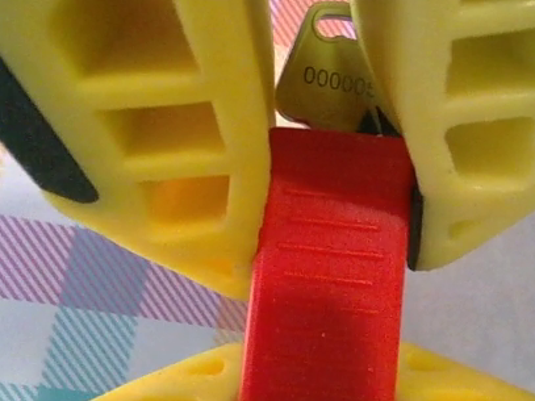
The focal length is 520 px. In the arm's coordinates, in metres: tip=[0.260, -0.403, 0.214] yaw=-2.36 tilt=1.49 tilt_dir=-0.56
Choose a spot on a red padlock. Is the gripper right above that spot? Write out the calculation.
Red padlock: at (322, 293)
Spot straight below the gripper: right of the picture
Offset right in the picture ≈ 0.031 m (as if seen from straight overhead; perspective puts the point's pixel left of the landing spot)
Offset up in the picture ≈ -0.008 m
Picture right, in the arm's axes = (cos(yaw), sin(yaw)) = (cos(-2.36), sin(-2.36)) = (-0.710, -0.704)
Picture up, in the arm's axes = (-sin(yaw), cos(yaw)) = (0.704, -0.710)
Move = offset right × picture right + offset up × picture up = 0.031 × (-0.710, -0.704) + (-0.008) × (0.704, -0.710) = (-0.028, -0.016) m
Target = tip + move = (0.260, -0.403) + (-0.028, -0.016) = (0.232, -0.419) m
Distance to move = √((-0.028)² + (-0.016)²) = 0.032 m
Lined up (within 0.02 m)? 0.032 ≥ 0.02, so no
